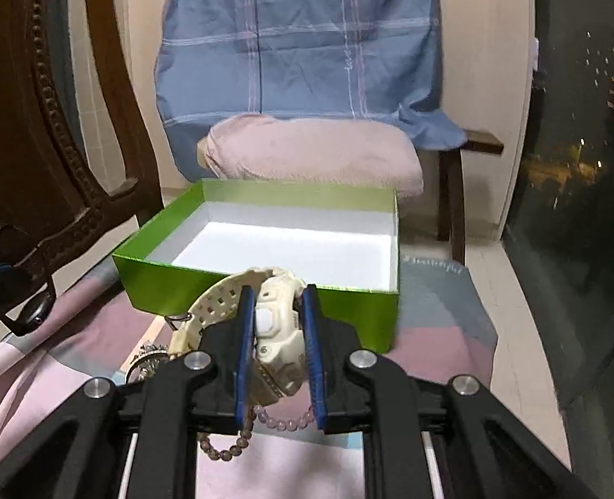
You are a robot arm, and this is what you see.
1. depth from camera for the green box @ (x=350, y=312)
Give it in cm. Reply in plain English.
The green box @ (x=350, y=312) is at a depth of 26.1 cm.
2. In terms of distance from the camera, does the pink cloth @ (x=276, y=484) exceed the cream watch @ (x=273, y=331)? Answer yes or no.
yes
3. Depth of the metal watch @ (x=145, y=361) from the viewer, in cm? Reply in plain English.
The metal watch @ (x=145, y=361) lies at roughly 26.9 cm from the camera.
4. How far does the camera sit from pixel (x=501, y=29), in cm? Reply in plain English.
Along the camera's viewing axis, pixel (x=501, y=29) is 77.7 cm out.
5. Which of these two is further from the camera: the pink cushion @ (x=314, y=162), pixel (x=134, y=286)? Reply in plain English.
Between the pink cushion @ (x=314, y=162) and pixel (x=134, y=286), the one lying at greater depth is the pink cushion @ (x=314, y=162).
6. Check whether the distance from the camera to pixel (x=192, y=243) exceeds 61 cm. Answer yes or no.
no
